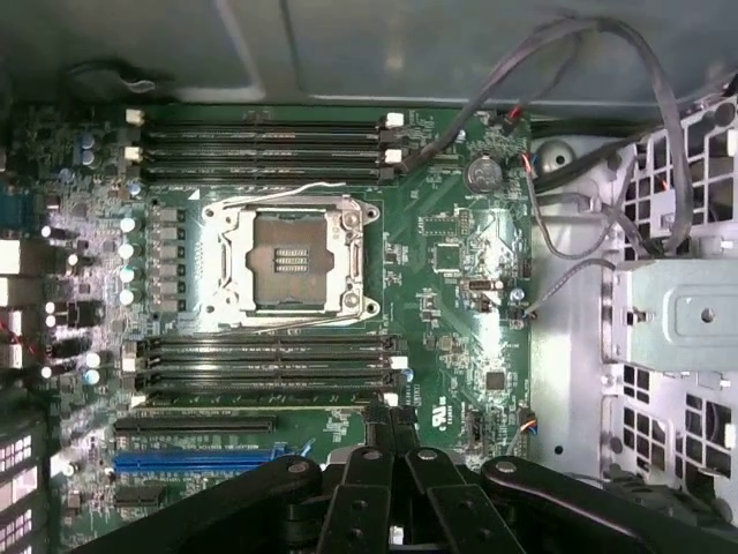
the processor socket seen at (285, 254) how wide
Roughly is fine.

0.09 m.

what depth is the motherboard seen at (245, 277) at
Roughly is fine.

0.26 m.

